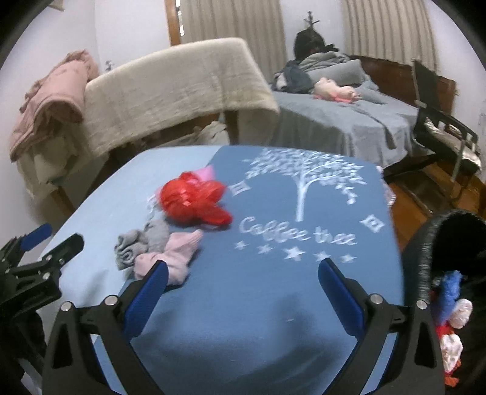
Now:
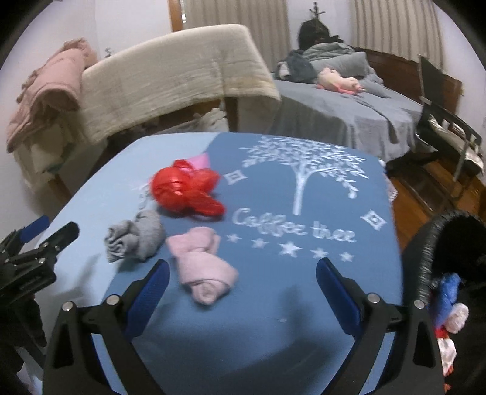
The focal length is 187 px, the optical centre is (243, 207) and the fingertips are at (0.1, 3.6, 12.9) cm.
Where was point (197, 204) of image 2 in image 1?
[205, 213]
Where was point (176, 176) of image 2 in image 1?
[184, 187]
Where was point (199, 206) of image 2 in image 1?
[206, 215]
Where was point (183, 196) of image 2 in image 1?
[191, 207]
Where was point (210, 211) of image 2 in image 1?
[218, 221]
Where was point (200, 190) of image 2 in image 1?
[207, 200]
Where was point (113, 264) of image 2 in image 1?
[122, 272]
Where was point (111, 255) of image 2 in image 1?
[121, 262]
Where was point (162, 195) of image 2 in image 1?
[170, 205]
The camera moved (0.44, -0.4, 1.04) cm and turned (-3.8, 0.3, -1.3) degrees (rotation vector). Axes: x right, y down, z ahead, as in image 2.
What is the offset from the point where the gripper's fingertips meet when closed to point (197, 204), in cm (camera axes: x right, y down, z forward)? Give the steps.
Same point in image 1: (205, 213)
Lens distortion: small
With the camera's turn undone = (205, 213) rotated by (3.8, -0.3, 1.3) degrees = (204, 200)
Disparity in x = 204 - 197 = 7 px, too small to triangulate
Depth ≈ 19.2 cm
Right of the camera = (x - centre x) * depth / focal length = (197 - 243) * 19.2 / 187 = -4.7 cm
Down from the camera = (y - centre y) * depth / focal length = (204 - 207) * 19.2 / 187 = -0.3 cm
From the fingertips = (right, down, depth) - fingertips = (-4.7, -0.3, 19.2) - (0.1, 3.6, 12.9) = (-4.8, -3.9, 6.3) cm
Between the fingers? no
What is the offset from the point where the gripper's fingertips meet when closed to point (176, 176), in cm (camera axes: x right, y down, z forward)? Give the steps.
Same point in image 1: (184, 187)
Lens distortion: small
With the camera's turn undone = (184, 187) rotated by (3.8, -0.3, 1.3) degrees = (183, 173)
Disparity in x = 183 - 176 = 7 px, too small to triangulate
Depth ≈ 19.7 cm
Right of the camera ≈ -7.4 cm
Down from the camera ≈ -3.4 cm
From the fingertips = (right, down, depth) - fingertips = (-7.4, -3.4, 19.7) - (0.1, 3.6, 12.9) = (-7.5, -7.0, 6.8) cm
Between the fingers? no
